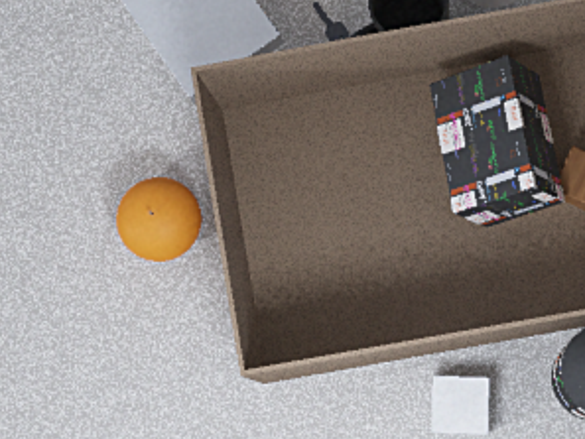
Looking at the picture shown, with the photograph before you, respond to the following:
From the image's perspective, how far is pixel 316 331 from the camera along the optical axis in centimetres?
159.5

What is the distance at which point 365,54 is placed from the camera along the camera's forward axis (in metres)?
1.505

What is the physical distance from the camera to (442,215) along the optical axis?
159.8 centimetres

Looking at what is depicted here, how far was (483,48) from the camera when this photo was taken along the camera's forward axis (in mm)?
1556

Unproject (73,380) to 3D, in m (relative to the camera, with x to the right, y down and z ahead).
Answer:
(-0.199, 0.147, 1.613)

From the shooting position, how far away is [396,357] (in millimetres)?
1541

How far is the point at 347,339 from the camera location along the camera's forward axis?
1.591 metres

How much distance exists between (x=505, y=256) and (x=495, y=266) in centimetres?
1.3

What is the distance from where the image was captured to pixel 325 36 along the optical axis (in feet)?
5.359

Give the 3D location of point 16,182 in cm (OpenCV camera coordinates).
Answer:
(-25.6, -3.5, 164.3)

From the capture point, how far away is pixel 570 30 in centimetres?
154.4
